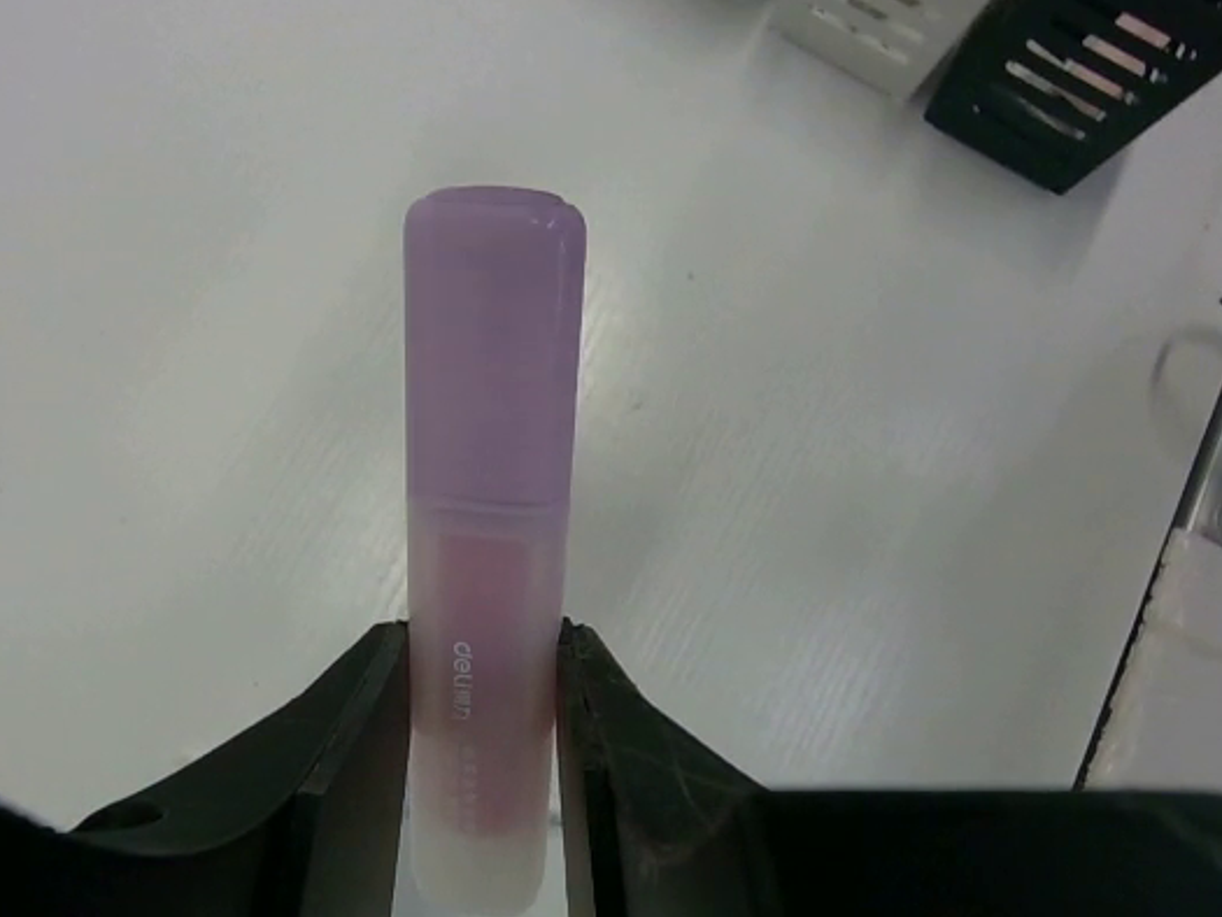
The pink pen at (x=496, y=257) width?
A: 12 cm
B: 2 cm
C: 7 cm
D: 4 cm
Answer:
B
